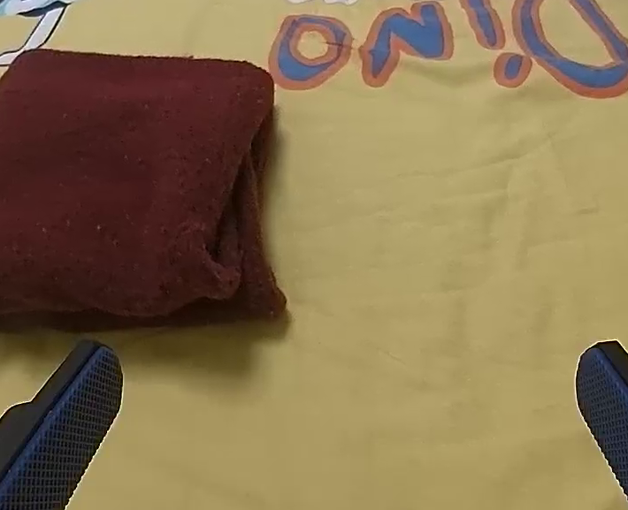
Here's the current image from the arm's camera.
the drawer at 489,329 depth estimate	drawer not found
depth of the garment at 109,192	33.0 cm
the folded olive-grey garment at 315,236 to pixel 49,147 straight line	not in frame
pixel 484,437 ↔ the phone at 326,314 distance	no phone visible
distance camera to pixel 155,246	31.7 cm
